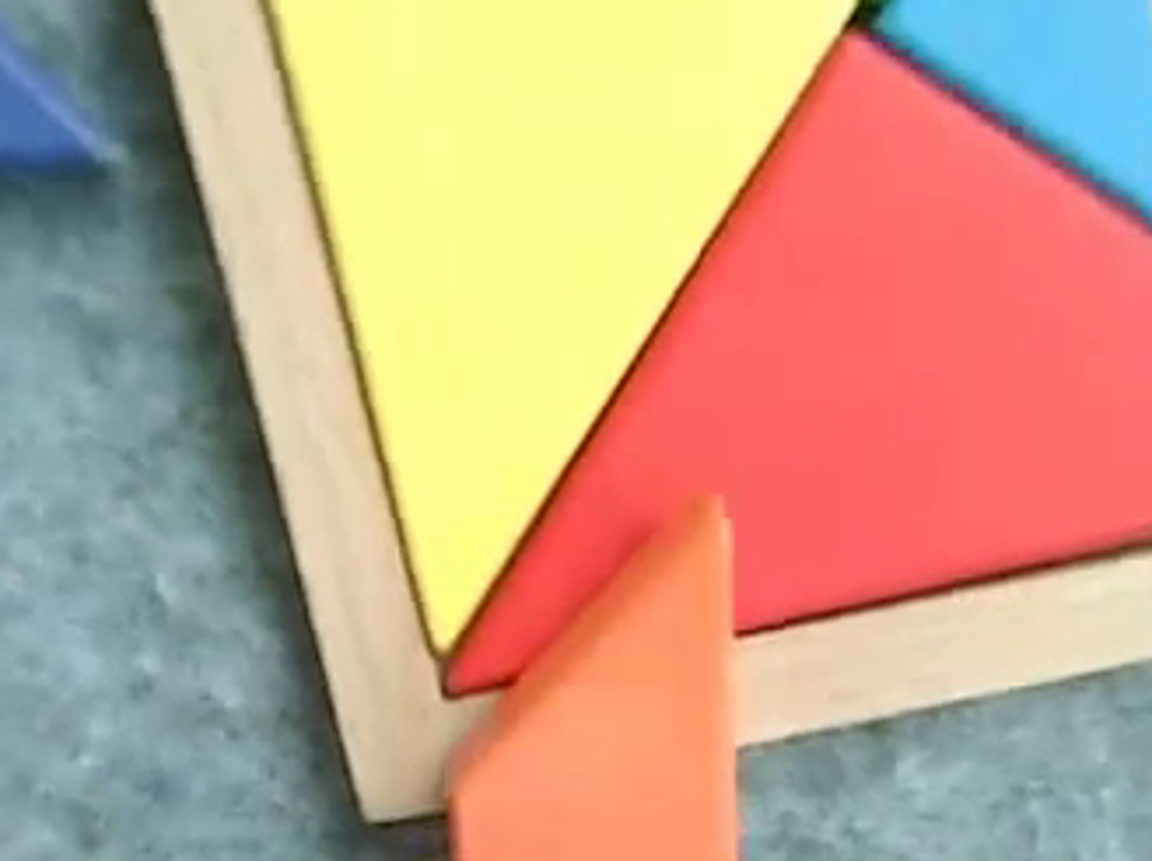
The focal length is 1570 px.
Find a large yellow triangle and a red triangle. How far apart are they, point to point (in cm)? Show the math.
Large yellow triangle: pixel (547, 43), depth ≈ 13.2 cm
Red triangle: pixel (936, 369), depth ≈ 13.8 cm
Gap across the image ≈ 4.3 cm
Depth gap = 13.8 − 13.2 = 0.6 cm
Total distance = √(gap across the image² + depth gap²) = √(4.3² + 0.6²) = 4.3 cm
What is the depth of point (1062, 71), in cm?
13.4
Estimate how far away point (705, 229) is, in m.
0.135
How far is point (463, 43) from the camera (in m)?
0.132
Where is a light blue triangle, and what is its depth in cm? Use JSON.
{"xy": [1031, 8], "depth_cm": 13.3}
